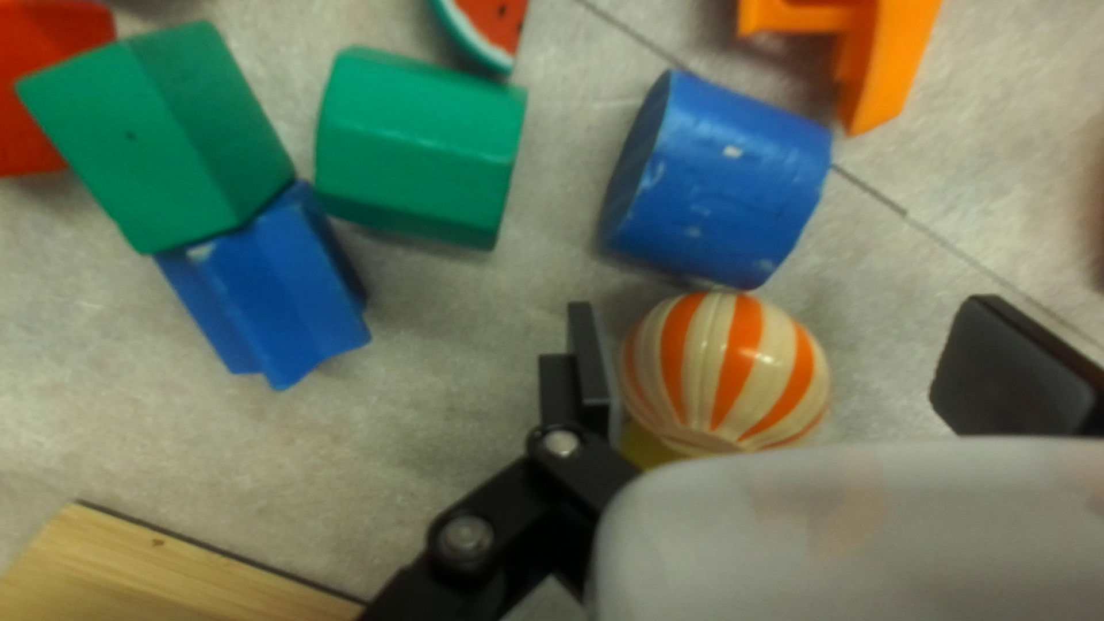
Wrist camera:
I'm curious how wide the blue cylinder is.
about 46 millimeters
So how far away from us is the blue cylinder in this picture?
about 134 millimeters
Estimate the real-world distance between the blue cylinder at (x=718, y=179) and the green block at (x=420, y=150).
about 63 millimeters
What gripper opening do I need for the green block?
about 40 millimeters
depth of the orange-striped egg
about 144 millimeters
